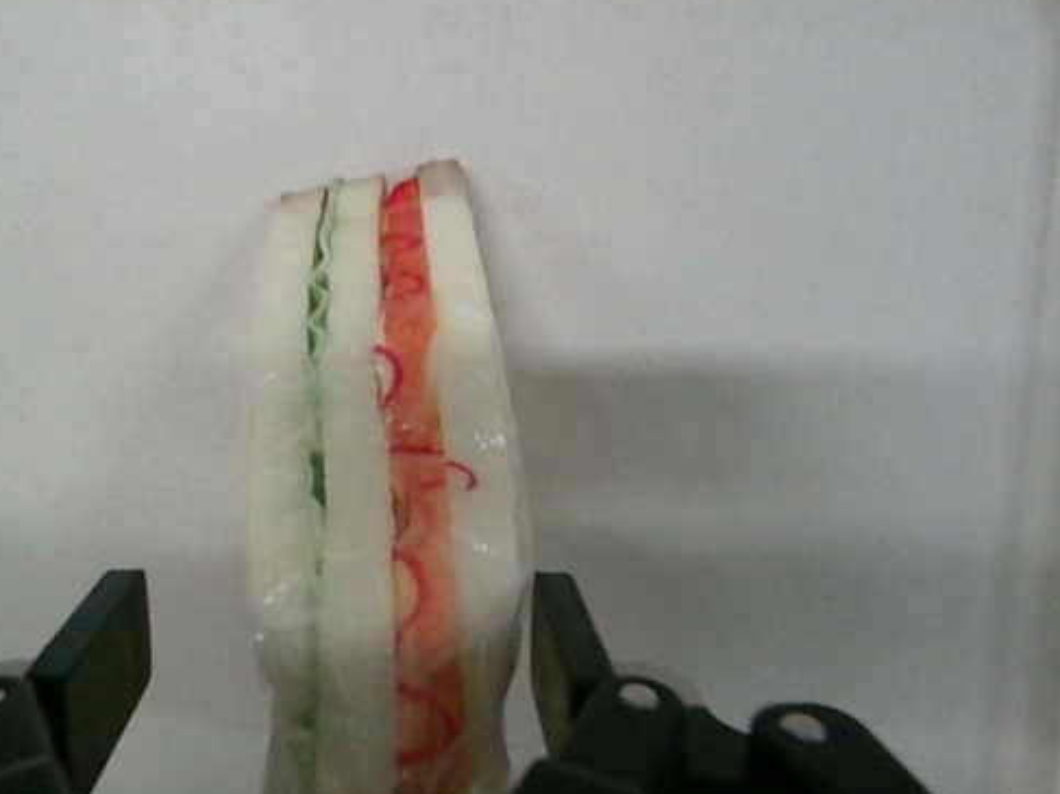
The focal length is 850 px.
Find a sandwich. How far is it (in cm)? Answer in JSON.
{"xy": [386, 494], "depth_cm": 15.5}
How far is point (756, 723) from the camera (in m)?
0.104
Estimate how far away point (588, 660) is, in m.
0.121
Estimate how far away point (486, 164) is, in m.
0.213
